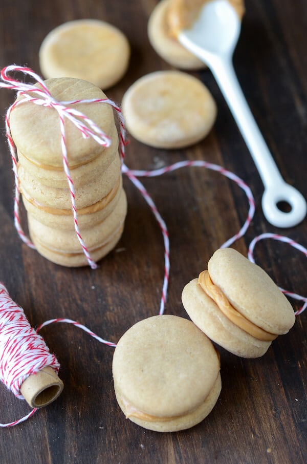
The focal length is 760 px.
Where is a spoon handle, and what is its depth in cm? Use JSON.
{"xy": [245, 120], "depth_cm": 42.5}
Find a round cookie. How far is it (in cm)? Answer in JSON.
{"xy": [166, 374], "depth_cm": 33.2}
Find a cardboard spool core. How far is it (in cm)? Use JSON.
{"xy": [42, 387], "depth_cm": 33.3}
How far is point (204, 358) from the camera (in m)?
0.337
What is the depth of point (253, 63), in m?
0.471
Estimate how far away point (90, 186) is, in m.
0.340
